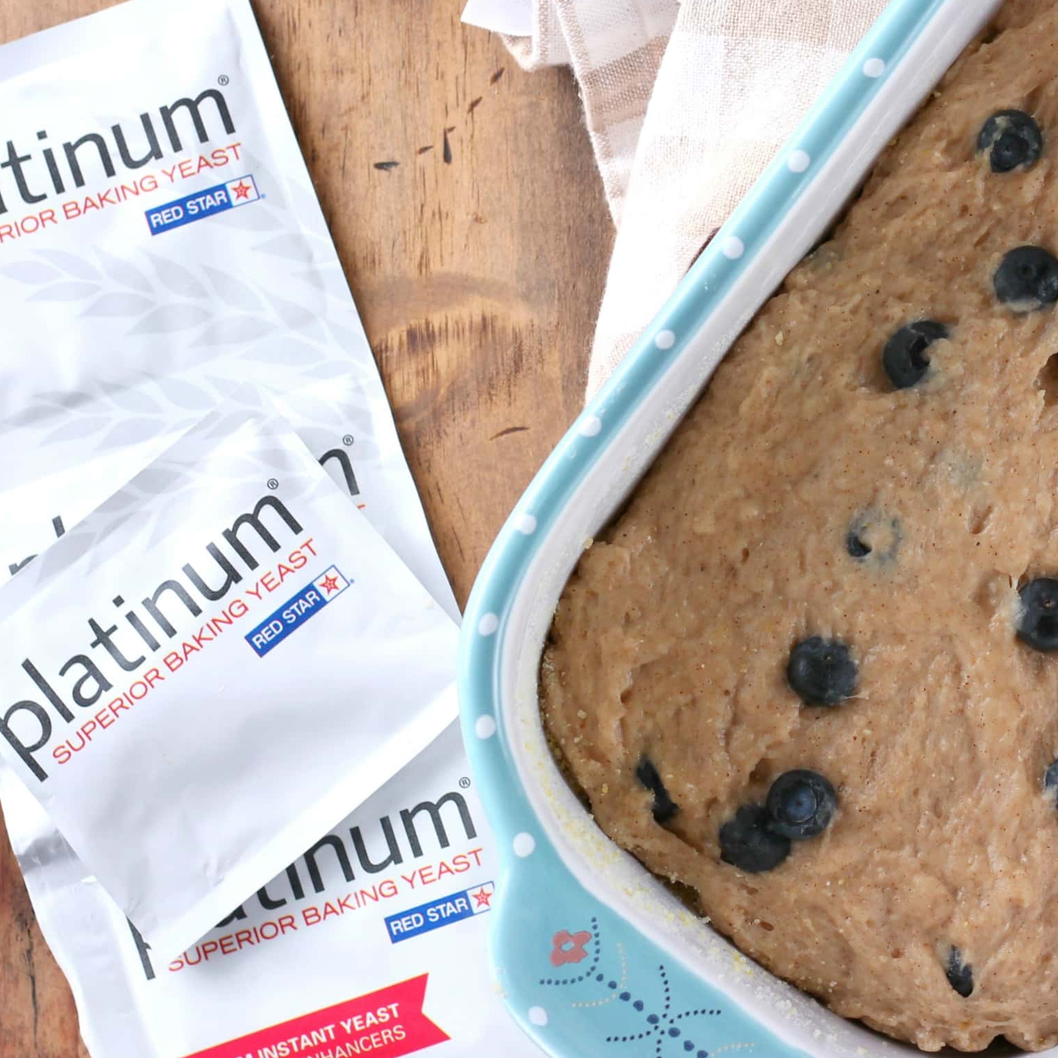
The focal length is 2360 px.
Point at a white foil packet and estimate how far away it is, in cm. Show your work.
Location: (206, 672)
Opposite edges: (63, 834), (353, 510)
Apparent size = √((353 − 63)² + (834 − 510)²) = 435 px
Physical size ≈ 8.0 cm
Depth = focal length × physical size ÷ apparent size = 2360 × 8.0 ÷ 435 = 43.4 cm
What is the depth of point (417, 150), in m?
0.437
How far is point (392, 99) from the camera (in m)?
0.438
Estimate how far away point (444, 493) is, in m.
0.436
